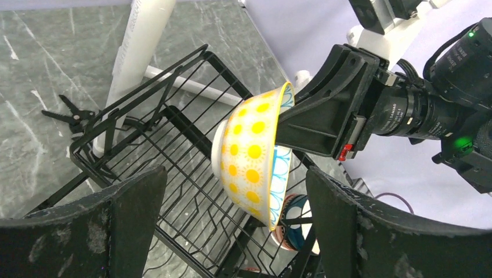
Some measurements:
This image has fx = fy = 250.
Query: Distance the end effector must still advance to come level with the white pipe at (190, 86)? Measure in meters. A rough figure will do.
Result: 0.37 meters
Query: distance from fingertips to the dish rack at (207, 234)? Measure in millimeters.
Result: 389 millimeters
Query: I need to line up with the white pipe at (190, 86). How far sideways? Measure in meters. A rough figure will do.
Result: left by 0.12 meters
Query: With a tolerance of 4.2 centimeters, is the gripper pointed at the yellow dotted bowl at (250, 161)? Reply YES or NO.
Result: YES
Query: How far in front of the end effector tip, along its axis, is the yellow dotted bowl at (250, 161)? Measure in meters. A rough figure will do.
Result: 0.02 meters
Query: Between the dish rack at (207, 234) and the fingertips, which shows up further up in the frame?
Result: the fingertips
